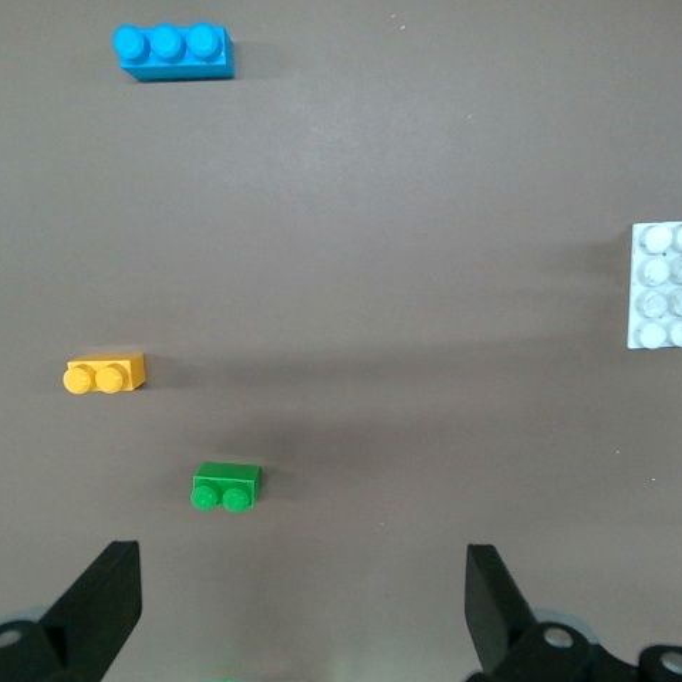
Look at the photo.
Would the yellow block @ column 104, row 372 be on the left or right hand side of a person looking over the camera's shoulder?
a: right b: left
b
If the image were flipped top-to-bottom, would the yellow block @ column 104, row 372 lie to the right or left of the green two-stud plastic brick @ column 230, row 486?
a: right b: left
b
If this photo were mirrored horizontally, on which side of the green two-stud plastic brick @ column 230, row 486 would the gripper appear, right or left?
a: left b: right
a
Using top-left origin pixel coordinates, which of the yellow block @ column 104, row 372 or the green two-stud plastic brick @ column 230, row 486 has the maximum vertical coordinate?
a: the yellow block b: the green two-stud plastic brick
b
